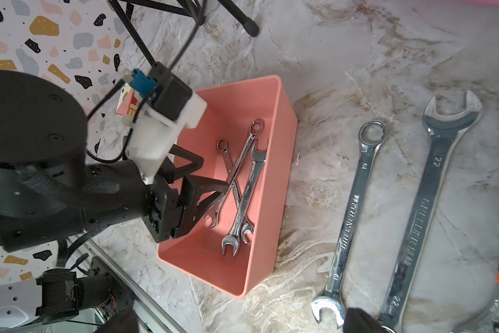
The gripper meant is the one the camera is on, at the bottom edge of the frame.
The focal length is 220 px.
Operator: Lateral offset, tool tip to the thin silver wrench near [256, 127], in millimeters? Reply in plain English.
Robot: That's 19 mm right.
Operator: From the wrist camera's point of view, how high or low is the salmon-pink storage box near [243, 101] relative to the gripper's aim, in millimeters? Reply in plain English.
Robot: Estimate: 60 mm up.
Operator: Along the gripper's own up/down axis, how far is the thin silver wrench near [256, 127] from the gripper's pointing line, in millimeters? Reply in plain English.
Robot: That's 24 mm up, gripper frame.
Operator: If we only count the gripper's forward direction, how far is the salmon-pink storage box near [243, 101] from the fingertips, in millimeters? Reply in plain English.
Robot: About 263 mm along the axis.
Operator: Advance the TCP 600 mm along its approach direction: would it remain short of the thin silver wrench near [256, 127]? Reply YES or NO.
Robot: NO
